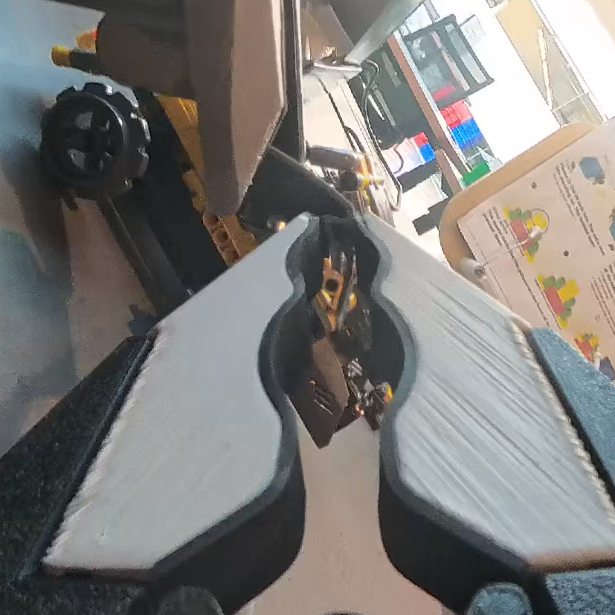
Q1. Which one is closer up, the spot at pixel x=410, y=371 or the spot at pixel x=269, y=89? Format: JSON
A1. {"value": "spot at pixel x=410, y=371"}

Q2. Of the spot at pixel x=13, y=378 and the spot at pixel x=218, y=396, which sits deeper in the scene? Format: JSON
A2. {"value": "spot at pixel x=13, y=378"}

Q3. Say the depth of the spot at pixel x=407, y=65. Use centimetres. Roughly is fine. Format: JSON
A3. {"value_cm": 200}

